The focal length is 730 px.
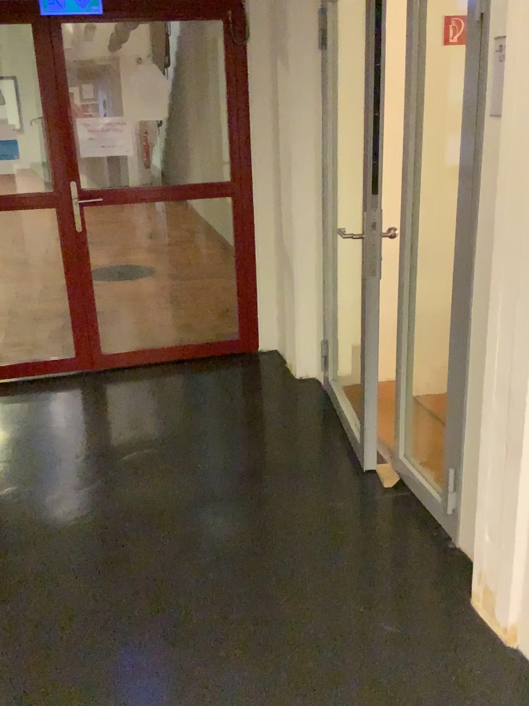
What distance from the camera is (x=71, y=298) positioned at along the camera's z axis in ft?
14.3

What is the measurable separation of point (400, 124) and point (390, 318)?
0.77 metres

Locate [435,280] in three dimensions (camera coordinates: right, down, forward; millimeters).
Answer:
(706, -298, 3035)

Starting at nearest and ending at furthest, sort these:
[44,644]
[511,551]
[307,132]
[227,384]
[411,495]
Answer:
1. [511,551]
2. [44,644]
3. [411,495]
4. [307,132]
5. [227,384]

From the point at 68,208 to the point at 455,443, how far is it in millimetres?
2631

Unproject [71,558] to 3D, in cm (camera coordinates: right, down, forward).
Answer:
(-71, 75, 270)

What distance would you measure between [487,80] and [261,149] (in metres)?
2.35

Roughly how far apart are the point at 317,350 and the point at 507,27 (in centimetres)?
247

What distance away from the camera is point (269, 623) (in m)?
2.34

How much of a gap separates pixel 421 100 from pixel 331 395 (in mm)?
1727

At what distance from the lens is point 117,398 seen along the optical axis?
13.6ft

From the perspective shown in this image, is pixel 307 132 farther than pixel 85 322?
No

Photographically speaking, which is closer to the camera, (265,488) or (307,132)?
(265,488)

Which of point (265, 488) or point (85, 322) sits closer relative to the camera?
point (265, 488)

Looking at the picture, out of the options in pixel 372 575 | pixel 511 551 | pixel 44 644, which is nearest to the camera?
pixel 511 551

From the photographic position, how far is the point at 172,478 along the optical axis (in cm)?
326

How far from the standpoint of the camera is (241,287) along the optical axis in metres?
4.58

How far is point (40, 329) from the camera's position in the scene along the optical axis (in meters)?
4.52

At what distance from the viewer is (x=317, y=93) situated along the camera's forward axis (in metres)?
3.62

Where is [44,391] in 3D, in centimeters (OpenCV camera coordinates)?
(-128, 22, 426)

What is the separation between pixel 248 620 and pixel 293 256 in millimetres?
2379

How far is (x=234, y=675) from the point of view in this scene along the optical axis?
2.13 metres

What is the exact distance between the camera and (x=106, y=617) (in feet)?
7.83
